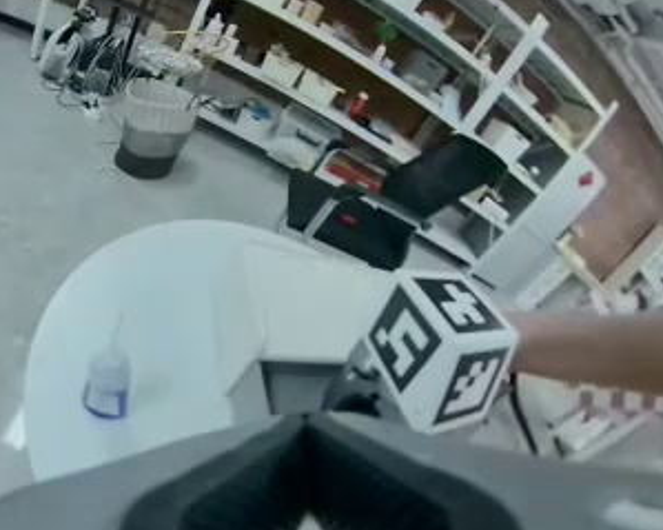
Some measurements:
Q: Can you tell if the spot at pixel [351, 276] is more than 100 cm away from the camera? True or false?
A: False.
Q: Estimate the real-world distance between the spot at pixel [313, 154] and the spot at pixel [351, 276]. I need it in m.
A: 1.868
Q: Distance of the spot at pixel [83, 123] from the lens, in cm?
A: 151.2
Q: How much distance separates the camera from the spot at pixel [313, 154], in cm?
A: 214.3
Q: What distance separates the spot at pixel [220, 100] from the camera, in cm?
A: 218.9
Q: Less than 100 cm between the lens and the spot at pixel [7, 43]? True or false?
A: False.
